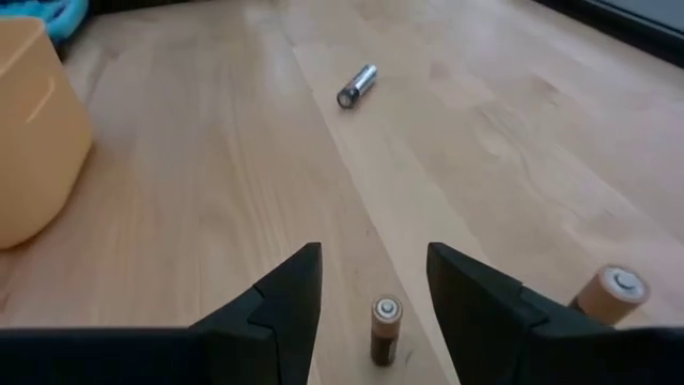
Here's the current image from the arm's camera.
In the gripper's forward direction, the gap from the tips to the small battery located at (350,94) measures 17 centimetres.
From the fingertips, the distance to the copper-coloured battery located at (616,290) comes to 7 centimetres.
To face the small battery located at (350,94) head-on, the hand should translate 1 centimetre left and 4 centimetres up.
